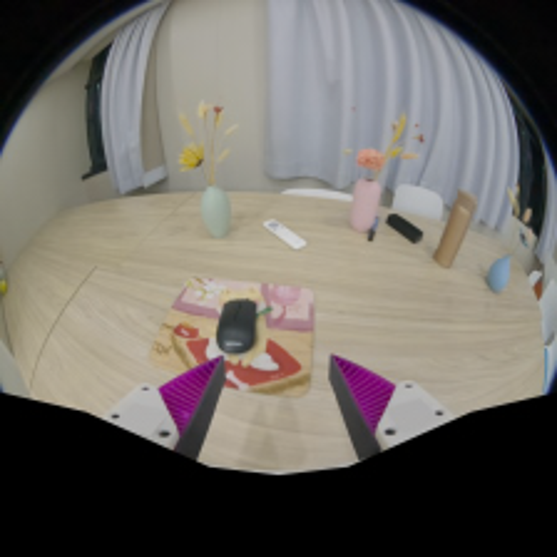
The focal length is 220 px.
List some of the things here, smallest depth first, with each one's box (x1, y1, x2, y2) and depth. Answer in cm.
1. colorful mouse pad: [152, 278, 313, 395], 29.7 cm
2. black computer mouse: [216, 298, 256, 353], 31.6 cm
3. yellow flower: [179, 144, 204, 172], 38.7 cm
4. green vase: [201, 186, 231, 239], 46.1 cm
5. pink vase: [351, 179, 380, 231], 47.9 cm
6. white remote control: [264, 219, 306, 249], 53.8 cm
7. black case: [385, 214, 423, 244], 55.2 cm
8. white chair: [393, 184, 445, 221], 94.7 cm

